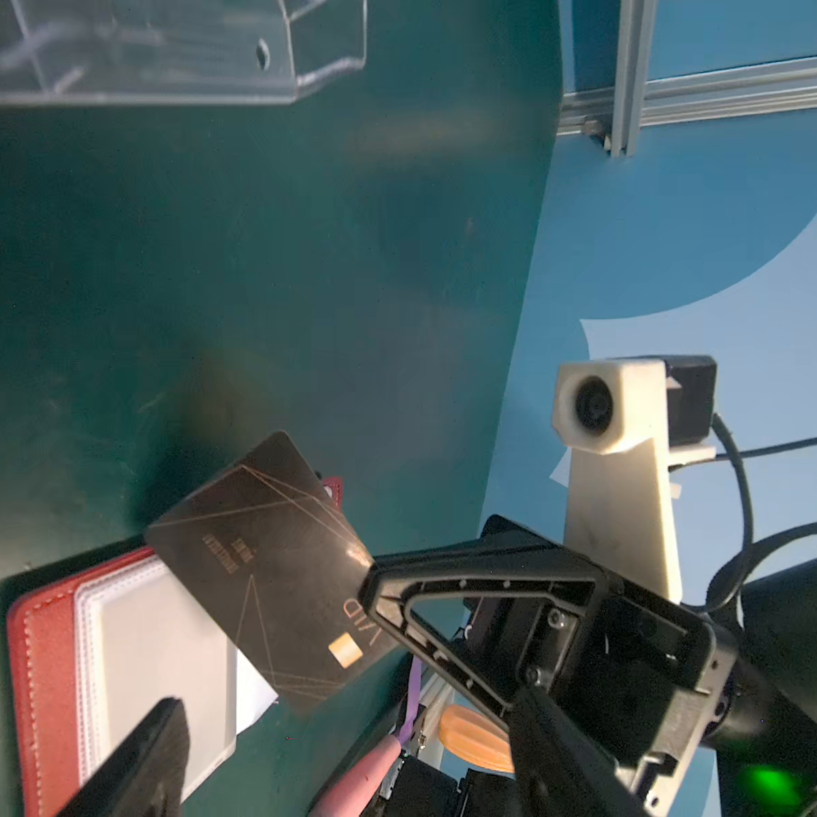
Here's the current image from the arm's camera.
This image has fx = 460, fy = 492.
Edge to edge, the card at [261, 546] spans 2.0 inches.
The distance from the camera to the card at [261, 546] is 5.6 inches.
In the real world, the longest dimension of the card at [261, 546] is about 3.0 inches.
